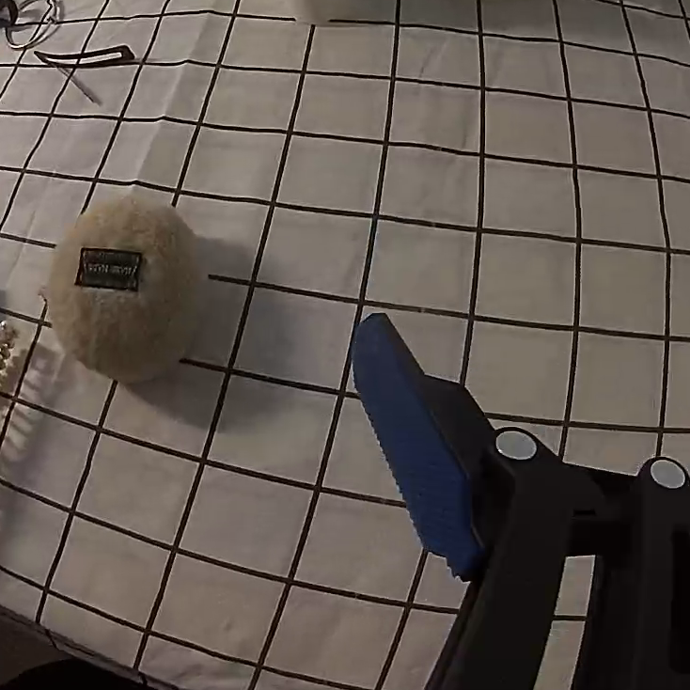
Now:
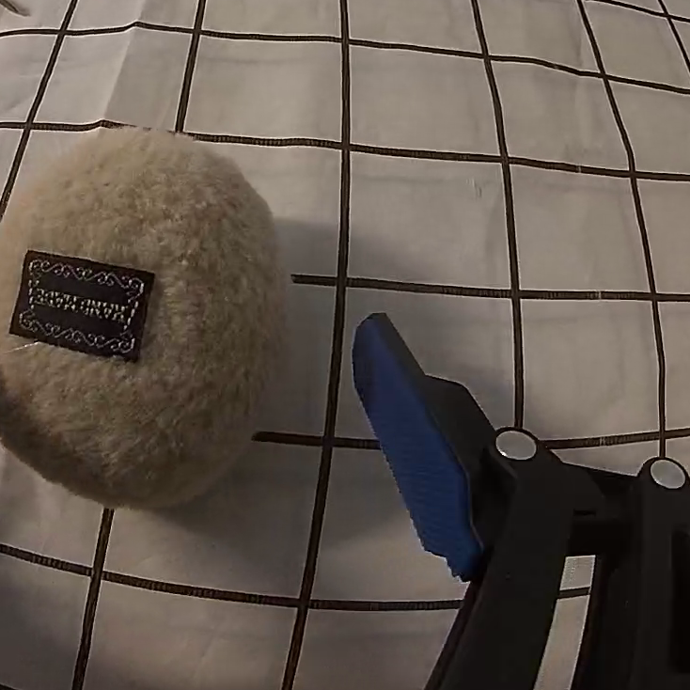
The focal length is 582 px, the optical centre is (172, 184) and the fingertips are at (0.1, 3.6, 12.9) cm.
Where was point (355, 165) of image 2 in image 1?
[276, 216]
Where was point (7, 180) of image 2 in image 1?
[79, 215]
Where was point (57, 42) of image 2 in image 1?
[116, 125]
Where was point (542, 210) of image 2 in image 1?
[397, 254]
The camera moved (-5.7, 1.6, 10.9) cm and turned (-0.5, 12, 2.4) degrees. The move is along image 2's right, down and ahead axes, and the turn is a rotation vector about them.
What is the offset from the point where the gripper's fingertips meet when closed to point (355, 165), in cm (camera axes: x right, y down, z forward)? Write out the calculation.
Match in image 1: (276, 216)
Lens distortion: small
With the camera's turn undone = (276, 216) rotated by (0.5, -12, -2.4) degrees = (154, 209)
Shift in x = 154 − 355 = -201 px
Pixels from centre = 154 − 172 = -18 px
Depth = (focal length × move right − pixels from centre × move ahead) / shift = (582 × (-5.7) − (-18) × 10.9) / (-201) = (-3317.4 − (-196.2)) / (-201) = -3121.2 / (-201) = 15.5 cm
Right of the camera ≈ 5.1 cm
Down from the camera ≈ -0.5 cm
Offset = (right, down, depth) − fingertips = (5.1, -0.5, 15.5) − (0.1, 3.6, 12.9) = (5.0, -4.1, 2.6) cm
Between the fingers? no
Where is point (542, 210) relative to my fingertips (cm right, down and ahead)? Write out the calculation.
Match in image 1: (397, 254)
Lens distortion: too large to triangulate
Depth ≈ 13.6 cm
Right of the camera ≈ 10.2 cm
Down from the camera ≈ 0.7 cm
Offset = (right, down, depth) − fingertips = (10.2, 0.7, 13.6) − (0.1, 3.6, 12.9) = (10.1, -2.9, 0.7) cm
Between the fingers? no
